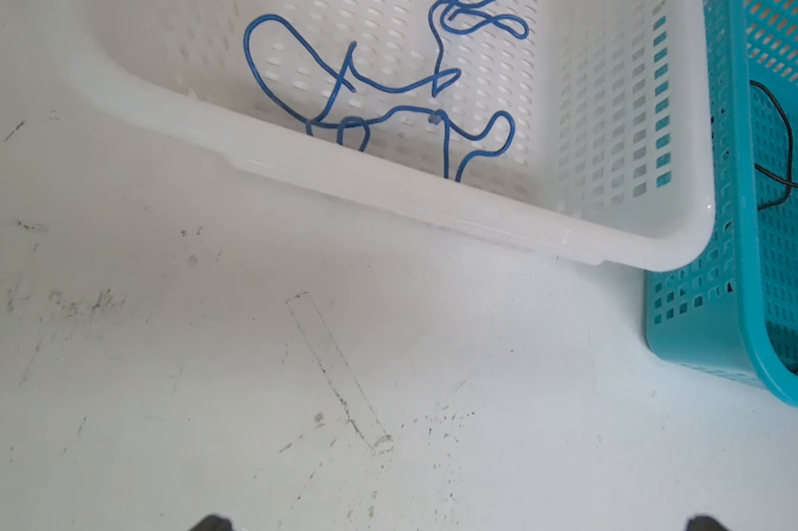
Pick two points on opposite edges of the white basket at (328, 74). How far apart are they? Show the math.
Physical size ~ 26.2 cm
Opposite edges: (63, 74), (706, 74)
Apparent size = 706 - 63 = 643 px
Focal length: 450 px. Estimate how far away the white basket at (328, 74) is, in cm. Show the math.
Depth = focal length * physical size / apparent size = 450 * 26.2 / 643 = 18.3 cm
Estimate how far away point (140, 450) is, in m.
0.20
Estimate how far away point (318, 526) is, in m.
0.21
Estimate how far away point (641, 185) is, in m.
0.24
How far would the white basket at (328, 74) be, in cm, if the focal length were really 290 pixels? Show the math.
Depth = focal length * physical size / apparent size = 290 * 26.2 / 643 = 11.8 cm
